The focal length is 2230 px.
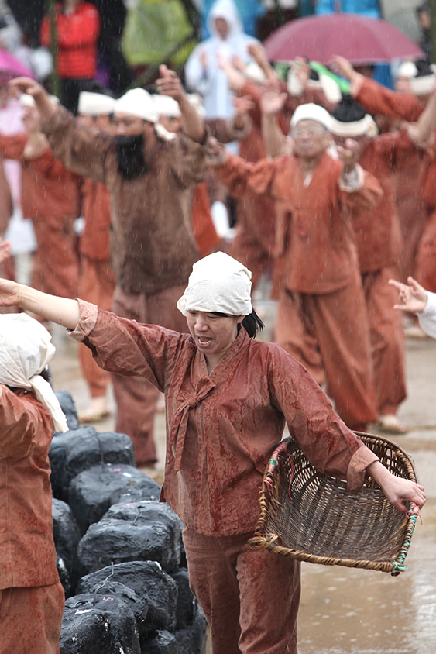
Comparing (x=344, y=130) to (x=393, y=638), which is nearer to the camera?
(x=393, y=638)

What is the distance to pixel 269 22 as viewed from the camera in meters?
23.4

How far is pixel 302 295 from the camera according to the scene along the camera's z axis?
12970mm

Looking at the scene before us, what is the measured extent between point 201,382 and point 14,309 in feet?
23.8

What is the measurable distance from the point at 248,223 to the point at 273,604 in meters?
11.5

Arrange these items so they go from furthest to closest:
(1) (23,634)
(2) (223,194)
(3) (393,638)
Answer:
(2) (223,194) > (3) (393,638) > (1) (23,634)

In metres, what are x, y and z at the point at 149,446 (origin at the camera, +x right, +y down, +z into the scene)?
(-0.39, 0.68, 12.72)

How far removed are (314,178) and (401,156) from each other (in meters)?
1.46

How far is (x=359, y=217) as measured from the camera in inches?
554

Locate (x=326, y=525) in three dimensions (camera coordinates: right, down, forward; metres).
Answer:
(0.35, 0.64, 7.16)

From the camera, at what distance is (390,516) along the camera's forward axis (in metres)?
6.84

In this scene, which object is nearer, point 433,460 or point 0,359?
point 0,359

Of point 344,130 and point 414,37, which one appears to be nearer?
point 344,130

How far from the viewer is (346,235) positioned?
12.8m

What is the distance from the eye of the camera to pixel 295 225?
1283 centimetres

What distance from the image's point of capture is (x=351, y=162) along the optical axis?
11961 millimetres

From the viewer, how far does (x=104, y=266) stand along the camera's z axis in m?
16.5

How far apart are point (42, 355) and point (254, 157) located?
507 inches

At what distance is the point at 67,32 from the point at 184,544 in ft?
50.9

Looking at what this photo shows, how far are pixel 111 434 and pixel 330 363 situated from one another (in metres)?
3.01

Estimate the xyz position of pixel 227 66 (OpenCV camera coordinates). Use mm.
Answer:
(69, -1931, 16495)

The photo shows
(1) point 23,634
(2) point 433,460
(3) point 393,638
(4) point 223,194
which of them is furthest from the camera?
(4) point 223,194

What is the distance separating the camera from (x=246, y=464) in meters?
6.64
